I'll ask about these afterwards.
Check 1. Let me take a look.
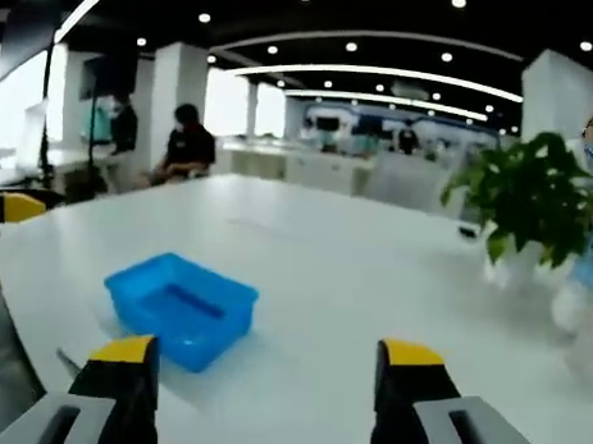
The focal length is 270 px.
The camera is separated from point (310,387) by 0.242 m.
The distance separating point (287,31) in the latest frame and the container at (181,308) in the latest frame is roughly 3.856 m.
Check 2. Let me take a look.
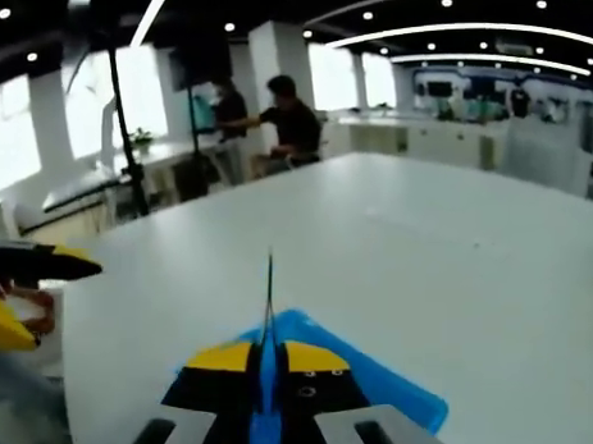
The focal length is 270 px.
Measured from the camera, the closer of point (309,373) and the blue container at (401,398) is point (309,373).
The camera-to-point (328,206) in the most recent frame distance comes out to 0.614 m.
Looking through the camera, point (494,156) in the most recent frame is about 2.387 m away.
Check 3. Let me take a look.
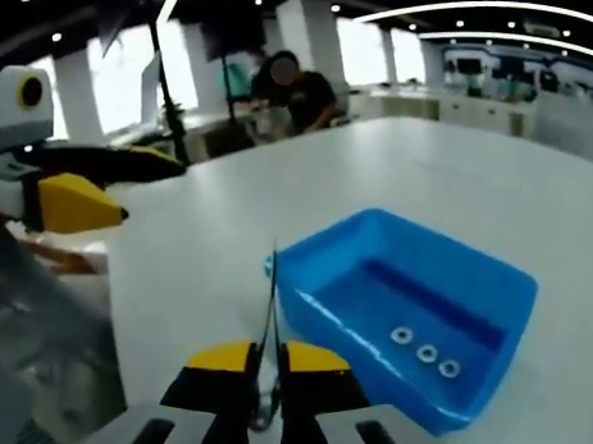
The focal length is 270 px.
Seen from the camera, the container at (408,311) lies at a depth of 0.196 m.
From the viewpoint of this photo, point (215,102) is 3.721 m away.
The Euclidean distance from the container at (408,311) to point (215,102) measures 4.204 m.
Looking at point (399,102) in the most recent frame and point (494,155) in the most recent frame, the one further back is point (399,102) in the most recent frame.
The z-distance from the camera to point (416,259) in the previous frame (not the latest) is 0.390 m.
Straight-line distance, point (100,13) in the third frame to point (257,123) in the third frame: 1.609 m.
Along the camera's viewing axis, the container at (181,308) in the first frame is 0.337 m out.
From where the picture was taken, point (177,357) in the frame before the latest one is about 0.247 m away.
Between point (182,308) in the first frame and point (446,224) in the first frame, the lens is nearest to point (182,308) in the first frame.
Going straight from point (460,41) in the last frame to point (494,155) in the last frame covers 6.298 m.
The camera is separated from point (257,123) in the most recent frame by 2.144 m.
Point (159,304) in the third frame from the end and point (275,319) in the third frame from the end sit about 0.166 m from each other.
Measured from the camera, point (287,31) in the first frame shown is 3.057 m away.
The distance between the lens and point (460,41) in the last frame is 4.272 m.
